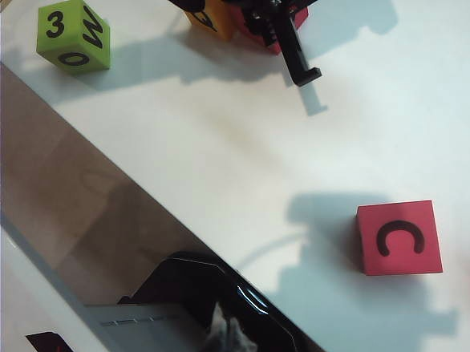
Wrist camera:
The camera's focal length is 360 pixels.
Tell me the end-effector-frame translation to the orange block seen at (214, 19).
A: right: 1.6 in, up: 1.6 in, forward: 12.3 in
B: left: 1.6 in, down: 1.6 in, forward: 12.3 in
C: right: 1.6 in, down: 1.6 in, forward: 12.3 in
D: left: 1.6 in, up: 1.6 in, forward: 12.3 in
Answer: D: left: 1.6 in, up: 1.6 in, forward: 12.3 in
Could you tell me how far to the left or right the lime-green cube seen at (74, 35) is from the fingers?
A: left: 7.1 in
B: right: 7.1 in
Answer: A: left: 7.1 in
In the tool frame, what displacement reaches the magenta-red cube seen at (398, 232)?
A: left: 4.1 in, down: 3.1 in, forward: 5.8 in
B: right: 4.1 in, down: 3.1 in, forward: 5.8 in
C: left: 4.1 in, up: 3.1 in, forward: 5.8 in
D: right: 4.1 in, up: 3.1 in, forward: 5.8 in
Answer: B: right: 4.1 in, down: 3.1 in, forward: 5.8 in
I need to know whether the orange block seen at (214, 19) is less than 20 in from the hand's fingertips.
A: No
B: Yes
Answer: B: Yes
